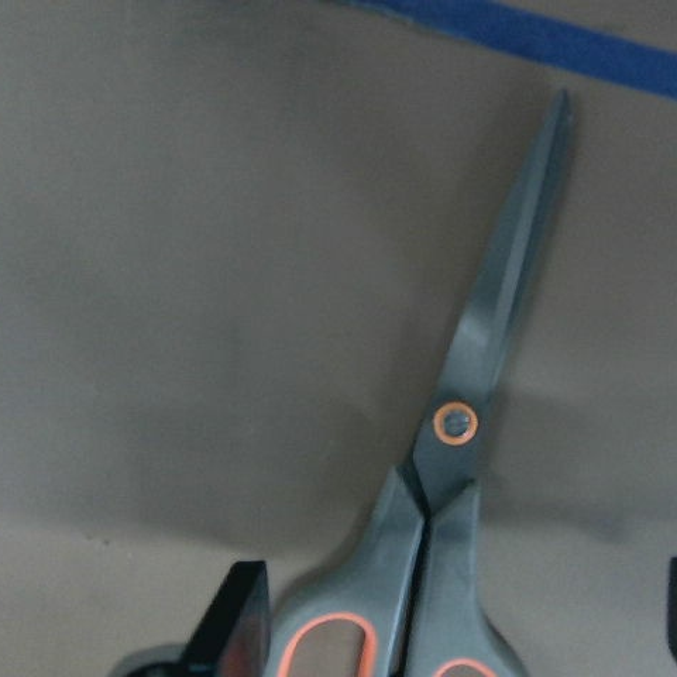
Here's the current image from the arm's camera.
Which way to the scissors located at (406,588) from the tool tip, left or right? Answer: left
